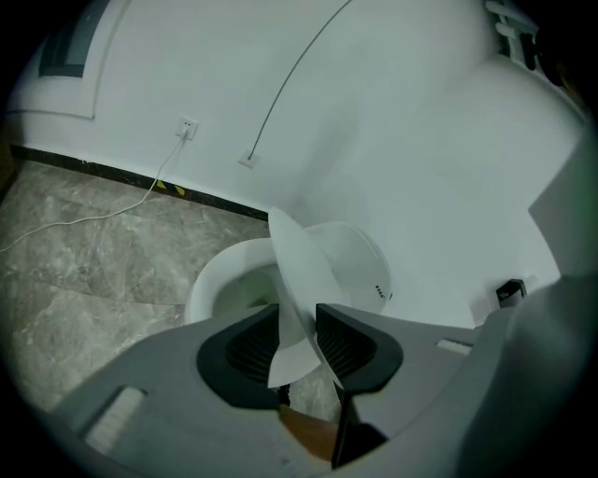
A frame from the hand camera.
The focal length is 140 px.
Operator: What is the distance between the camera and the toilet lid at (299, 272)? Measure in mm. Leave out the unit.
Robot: 122
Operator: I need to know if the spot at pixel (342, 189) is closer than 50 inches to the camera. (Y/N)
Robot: Y
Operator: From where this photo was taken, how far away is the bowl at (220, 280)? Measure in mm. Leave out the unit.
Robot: 262
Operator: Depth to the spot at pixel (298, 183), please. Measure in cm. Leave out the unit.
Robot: 92.9
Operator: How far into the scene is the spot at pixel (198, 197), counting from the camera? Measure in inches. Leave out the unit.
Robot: 29.0
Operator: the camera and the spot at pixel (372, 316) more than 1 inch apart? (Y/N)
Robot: Y
